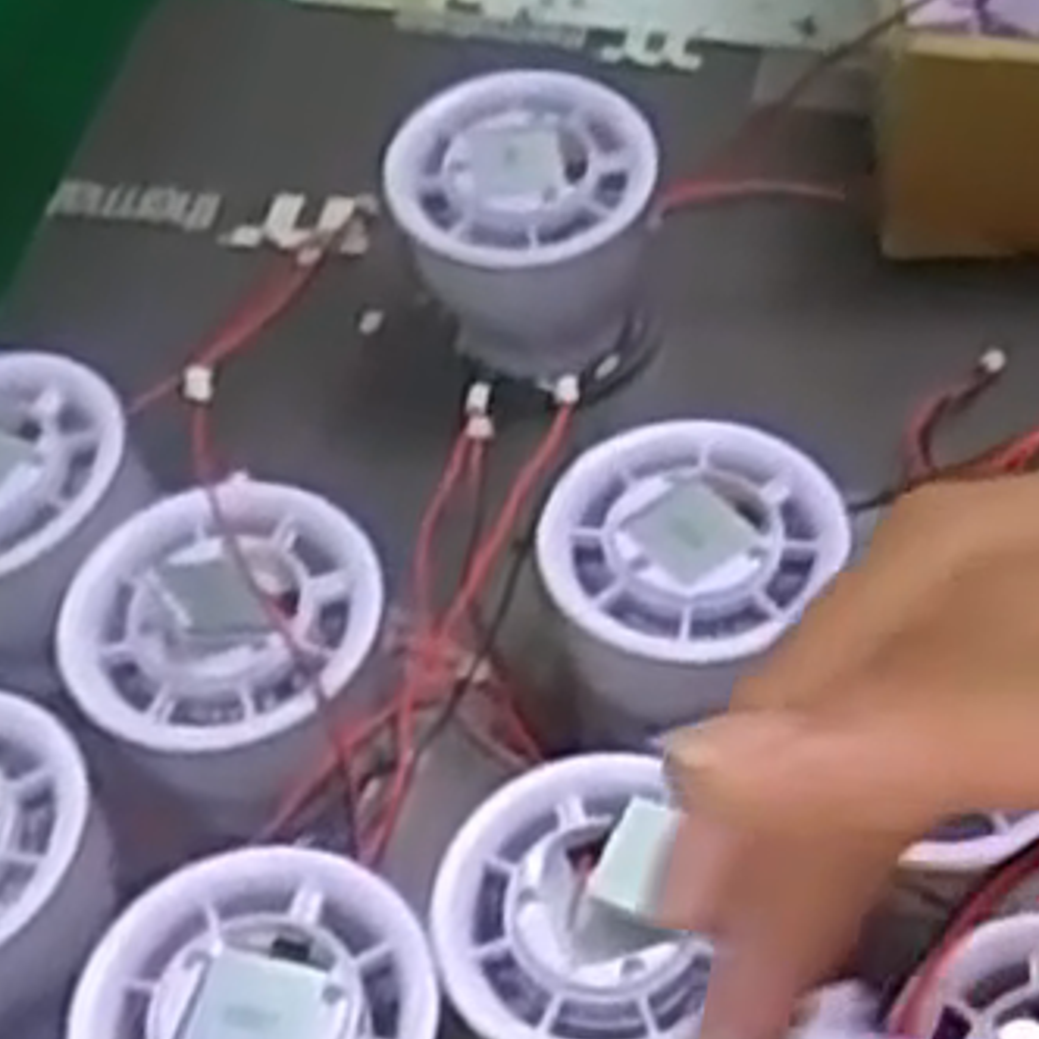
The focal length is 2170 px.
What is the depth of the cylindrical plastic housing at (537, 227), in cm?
49.5
